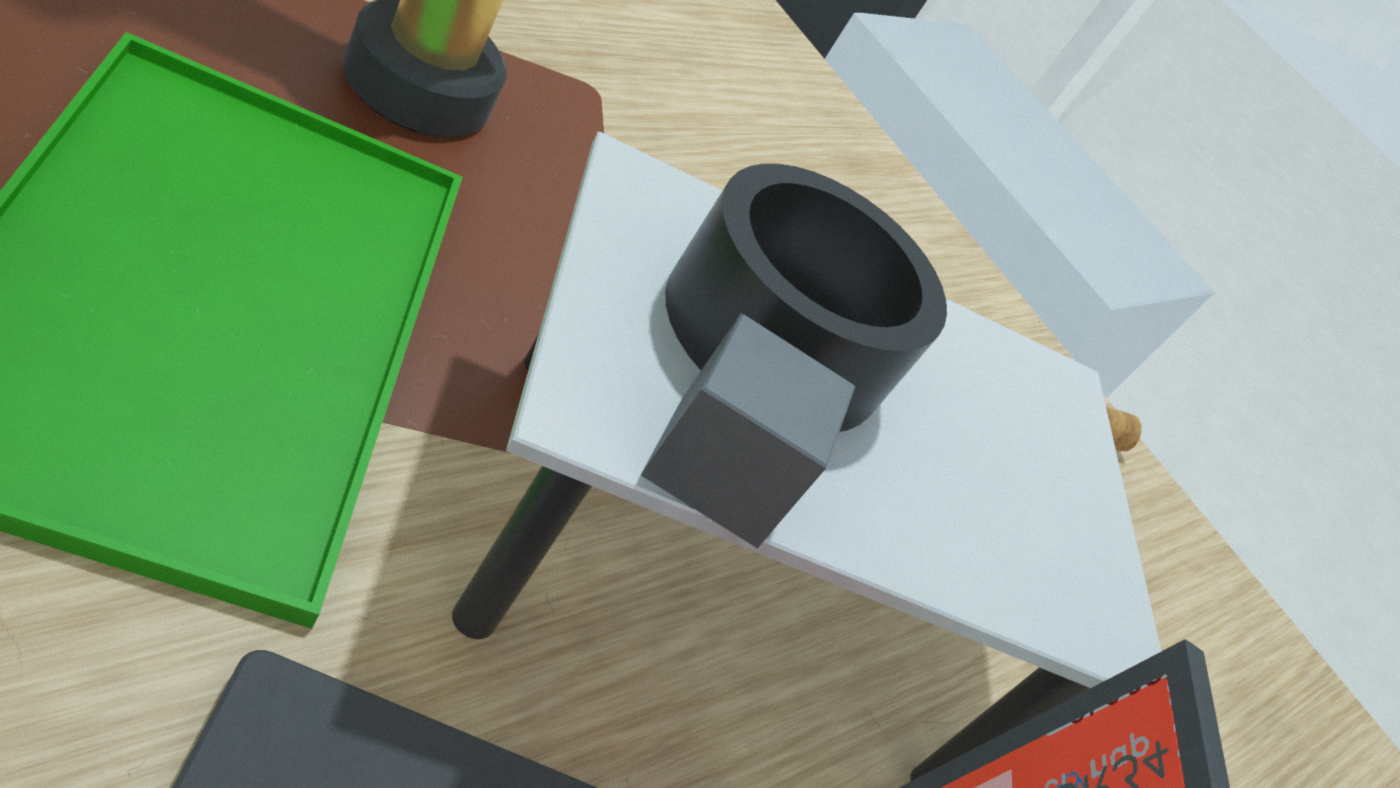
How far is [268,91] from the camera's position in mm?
658

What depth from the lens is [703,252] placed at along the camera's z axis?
1.537 ft

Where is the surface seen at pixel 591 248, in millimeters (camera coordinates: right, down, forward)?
(-42, -56, 491)

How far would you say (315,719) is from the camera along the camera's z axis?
0.433 meters

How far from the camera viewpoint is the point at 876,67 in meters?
1.847

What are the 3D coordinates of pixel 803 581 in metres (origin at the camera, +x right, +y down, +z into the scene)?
(0.049, 0.089, 0.605)

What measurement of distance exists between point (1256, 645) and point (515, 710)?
1.565 ft

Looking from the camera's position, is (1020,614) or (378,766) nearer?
(378,766)

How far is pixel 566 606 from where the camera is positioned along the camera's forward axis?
1.738 ft

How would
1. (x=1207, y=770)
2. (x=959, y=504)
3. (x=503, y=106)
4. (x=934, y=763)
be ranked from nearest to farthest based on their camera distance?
1. (x=1207, y=770)
2. (x=959, y=504)
3. (x=934, y=763)
4. (x=503, y=106)

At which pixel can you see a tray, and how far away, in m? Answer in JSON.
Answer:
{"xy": [204, 328], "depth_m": 0.532}

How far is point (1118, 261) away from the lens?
1.716 m

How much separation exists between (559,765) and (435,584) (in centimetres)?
8.7

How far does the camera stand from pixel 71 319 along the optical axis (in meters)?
0.504

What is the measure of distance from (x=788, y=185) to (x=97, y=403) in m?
0.279

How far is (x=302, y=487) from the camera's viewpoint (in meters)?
0.503

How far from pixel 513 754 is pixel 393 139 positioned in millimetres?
360

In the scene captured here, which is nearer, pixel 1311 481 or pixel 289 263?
pixel 289 263
